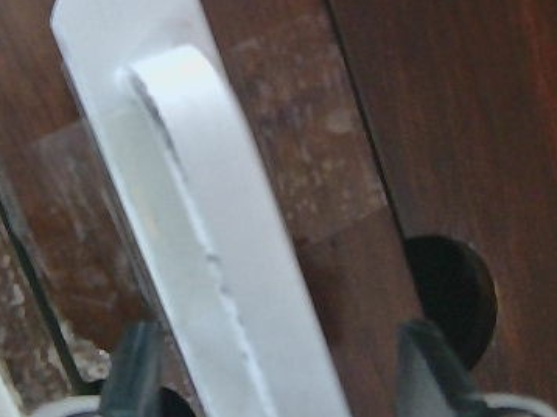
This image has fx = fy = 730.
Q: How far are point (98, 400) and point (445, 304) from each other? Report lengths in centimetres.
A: 9.5 cm
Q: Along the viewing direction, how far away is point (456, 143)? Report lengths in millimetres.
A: 174 mm
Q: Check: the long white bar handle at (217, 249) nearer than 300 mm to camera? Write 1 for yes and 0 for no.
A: 1
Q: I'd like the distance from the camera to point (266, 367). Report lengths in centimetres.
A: 12.8 cm
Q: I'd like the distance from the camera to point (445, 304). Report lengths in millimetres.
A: 181 mm
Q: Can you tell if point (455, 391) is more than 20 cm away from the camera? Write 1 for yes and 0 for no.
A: 0
